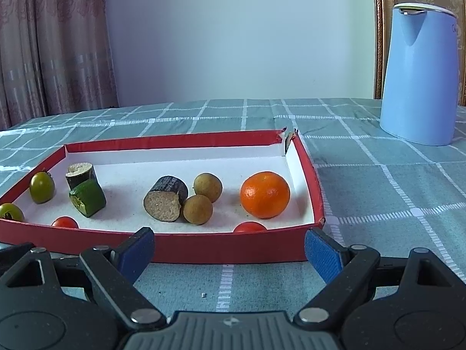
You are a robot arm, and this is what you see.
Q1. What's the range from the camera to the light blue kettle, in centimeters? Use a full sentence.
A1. Relative to the camera, the light blue kettle sits at a depth of 37.3 centimeters.

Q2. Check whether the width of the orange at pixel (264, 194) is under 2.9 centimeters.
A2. No.

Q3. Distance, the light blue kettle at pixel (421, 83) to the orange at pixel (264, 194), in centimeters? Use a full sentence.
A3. The distance from the light blue kettle at pixel (421, 83) to the orange at pixel (264, 194) is 34.3 centimeters.

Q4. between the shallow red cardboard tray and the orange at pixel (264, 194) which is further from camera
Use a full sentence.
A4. Of the shallow red cardboard tray and the orange at pixel (264, 194), the more distant from the viewpoint is the orange.

